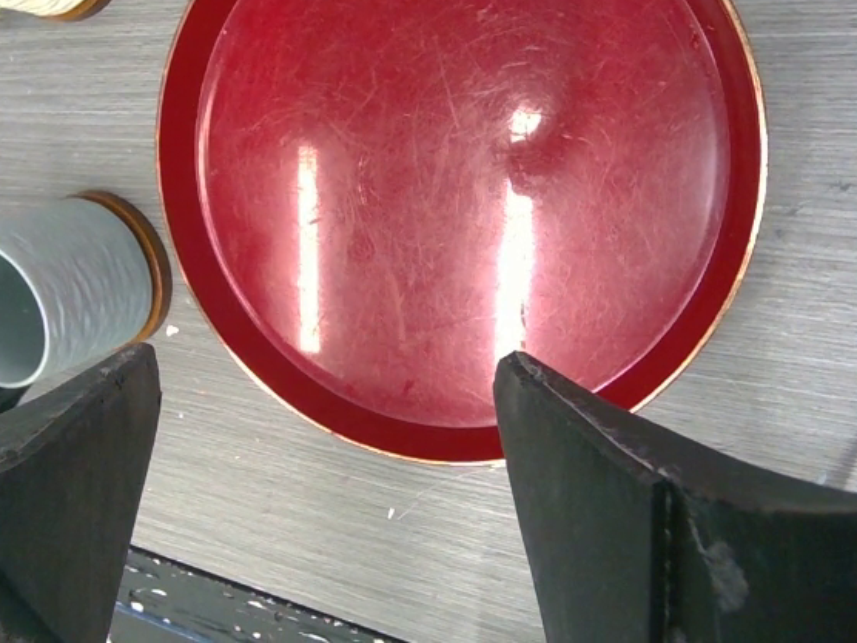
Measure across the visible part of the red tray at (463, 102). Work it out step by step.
Actual size ~ 30.2 cm
Edge pixels: (161, 182), (763, 182)
Apparent size = 763 - 161 = 602 px
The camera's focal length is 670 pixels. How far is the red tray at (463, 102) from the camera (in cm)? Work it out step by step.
Distance = focal length * actual size / apparent size = 670 * 30.2 / 602 = 33.6 cm
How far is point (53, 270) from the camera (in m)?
0.363
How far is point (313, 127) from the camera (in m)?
0.365
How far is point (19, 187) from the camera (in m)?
0.469
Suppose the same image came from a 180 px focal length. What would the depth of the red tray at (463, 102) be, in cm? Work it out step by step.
Distance = focal length * actual size / apparent size = 180 * 30.2 / 602 = 9.0 cm
